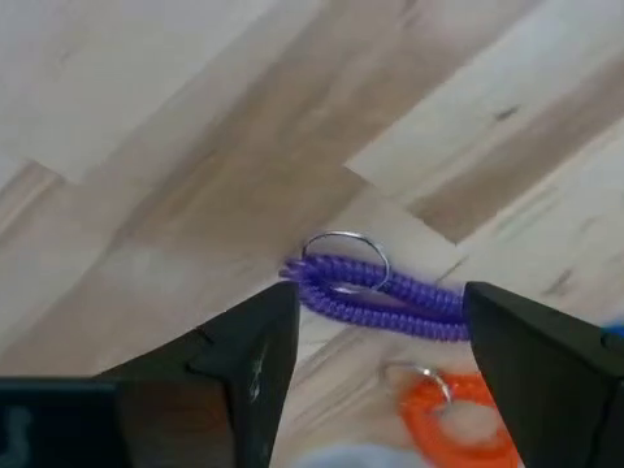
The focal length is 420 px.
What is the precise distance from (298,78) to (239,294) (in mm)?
73

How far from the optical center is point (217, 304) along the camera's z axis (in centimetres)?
14.6

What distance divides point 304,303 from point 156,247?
0.053m

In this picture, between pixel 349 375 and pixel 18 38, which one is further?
pixel 349 375

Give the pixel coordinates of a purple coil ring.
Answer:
(380, 289)

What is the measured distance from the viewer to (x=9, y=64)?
0.118 metres

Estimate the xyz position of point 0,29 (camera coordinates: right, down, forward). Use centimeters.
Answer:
(-8.3, -5.4, 11.6)

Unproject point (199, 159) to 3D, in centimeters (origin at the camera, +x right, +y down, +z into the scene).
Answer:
(-3.5, -2.3, 13.2)

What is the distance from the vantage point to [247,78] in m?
0.128

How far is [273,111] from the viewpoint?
0.433ft

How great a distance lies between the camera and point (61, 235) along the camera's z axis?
13.2 cm

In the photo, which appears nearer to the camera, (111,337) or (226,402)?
(226,402)

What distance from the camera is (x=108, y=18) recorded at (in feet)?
0.390

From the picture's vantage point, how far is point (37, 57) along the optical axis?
0.119 meters

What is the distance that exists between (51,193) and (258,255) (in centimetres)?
6.4

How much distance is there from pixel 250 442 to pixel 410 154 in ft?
0.338

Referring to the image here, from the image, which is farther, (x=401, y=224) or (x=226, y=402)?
(x=401, y=224)

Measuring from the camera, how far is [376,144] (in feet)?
0.458
